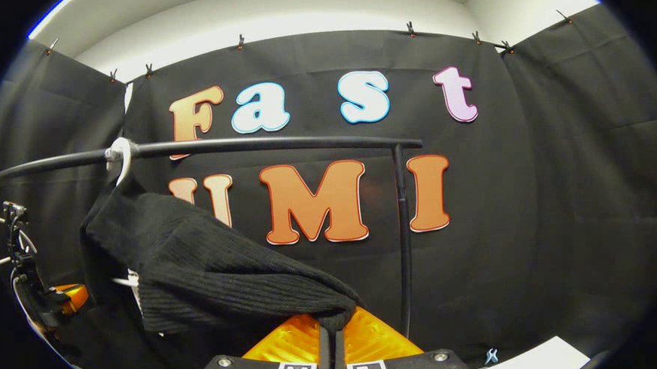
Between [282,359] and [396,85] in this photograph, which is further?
[396,85]

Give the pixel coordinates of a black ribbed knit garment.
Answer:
(204, 271)

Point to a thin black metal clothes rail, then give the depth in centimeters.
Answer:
(264, 146), 30.1 centimeters

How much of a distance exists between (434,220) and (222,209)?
33.68 inches

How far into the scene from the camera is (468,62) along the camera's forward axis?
0.87 metres

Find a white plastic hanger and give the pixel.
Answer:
(123, 151)

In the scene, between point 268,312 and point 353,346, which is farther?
point 268,312

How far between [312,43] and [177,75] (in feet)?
2.51

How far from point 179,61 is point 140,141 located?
22.56 inches

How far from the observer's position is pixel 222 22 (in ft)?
3.29

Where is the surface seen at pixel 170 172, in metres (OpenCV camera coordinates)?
(-0.737, -0.064, 0.930)

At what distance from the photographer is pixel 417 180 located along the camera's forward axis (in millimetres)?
875

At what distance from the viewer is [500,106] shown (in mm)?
849

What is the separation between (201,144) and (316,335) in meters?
0.27

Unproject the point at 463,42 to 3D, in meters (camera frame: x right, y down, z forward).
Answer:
(0.725, -0.868, 0.892)

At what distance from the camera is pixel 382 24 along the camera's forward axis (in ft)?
3.13

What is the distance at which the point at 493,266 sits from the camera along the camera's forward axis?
0.83 meters

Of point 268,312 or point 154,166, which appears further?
point 154,166

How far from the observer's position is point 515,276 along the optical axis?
823mm

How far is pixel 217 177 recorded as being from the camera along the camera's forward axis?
35.28 inches
